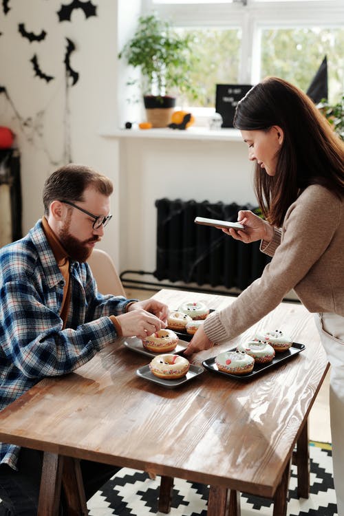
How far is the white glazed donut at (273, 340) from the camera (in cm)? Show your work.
Endpoints: (258, 332), (288, 349)
Physical size ≈ 9.4 cm
Size in the image = √((288 - 258)² + (349 - 332)²) = 34 px
Focal length ≈ 620 px
Distance = focal length · physical size / size in the image = 620 · 9.4 / 34 = 171.4 cm
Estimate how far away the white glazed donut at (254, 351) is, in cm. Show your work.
Endpoints: (244, 342), (272, 360)
Physical size ≈ 8.7 cm
Size in the image = √((272 - 244)² + (360 - 342)²) = 33 px
Distance = focal length · physical size / size in the image = 620 · 8.7 / 33 = 163.5 cm
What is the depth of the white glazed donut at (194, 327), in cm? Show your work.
Endpoints: (200, 320), (188, 334)
Physical size ≈ 5.3 cm
Size in the image = √((200 - 188)² + (334 - 320)²) = 18 px
Distance = focal length · physical size / size in the image = 620 · 5.3 / 18 = 182.6 cm
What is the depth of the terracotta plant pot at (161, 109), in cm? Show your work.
Endpoints: (159, 95), (159, 128)
Physical size ≈ 21.7 cm
Size in the image = 128 - 95 = 33 px
Distance = focal length · physical size / size in the image = 620 · 21.7 / 33 = 407.7 cm
